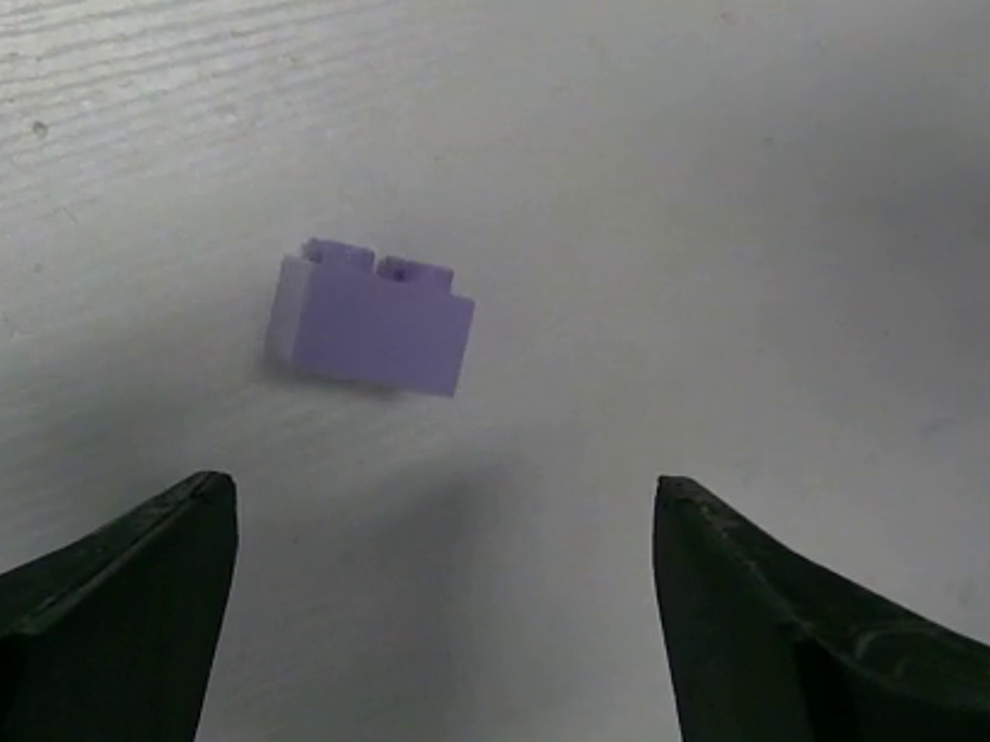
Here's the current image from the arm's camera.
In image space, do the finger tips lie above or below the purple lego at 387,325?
In the frame, the finger tips are below the purple lego at 387,325.

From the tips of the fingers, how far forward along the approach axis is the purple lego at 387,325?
About 4 cm.

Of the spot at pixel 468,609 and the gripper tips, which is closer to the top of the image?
The gripper tips are nearer the top of the image than the spot at pixel 468,609.

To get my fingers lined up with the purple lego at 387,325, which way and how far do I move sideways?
Around 1 cm to the left.

